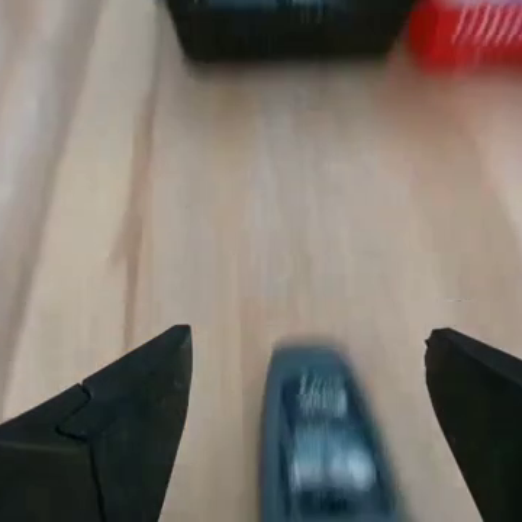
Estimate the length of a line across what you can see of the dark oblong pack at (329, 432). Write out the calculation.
Real size: about 3.8 cm
Edges: (263, 432), (379, 432)
Apparent size = 379 - 263 = 116 px
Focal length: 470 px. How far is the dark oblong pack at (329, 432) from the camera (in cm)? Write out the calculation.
Distance from the camera = focal length * real size / apparent size = 470 * 3.8 / 116 = 15.4 cm
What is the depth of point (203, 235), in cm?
23.1
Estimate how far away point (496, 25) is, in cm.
27.0
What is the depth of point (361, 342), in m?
0.203
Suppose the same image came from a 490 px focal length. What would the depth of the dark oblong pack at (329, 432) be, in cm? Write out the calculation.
Distance from the camera = focal length * real size / apparent size = 490 * 3.8 / 116 = 16.1 cm
